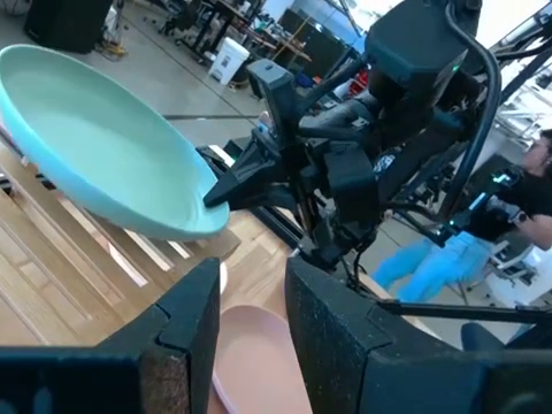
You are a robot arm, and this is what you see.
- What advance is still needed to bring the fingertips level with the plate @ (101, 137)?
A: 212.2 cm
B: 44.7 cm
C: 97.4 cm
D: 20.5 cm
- D
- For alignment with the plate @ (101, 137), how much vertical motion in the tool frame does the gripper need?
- Up 0.8 cm.
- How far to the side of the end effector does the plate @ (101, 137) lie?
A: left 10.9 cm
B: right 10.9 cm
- A
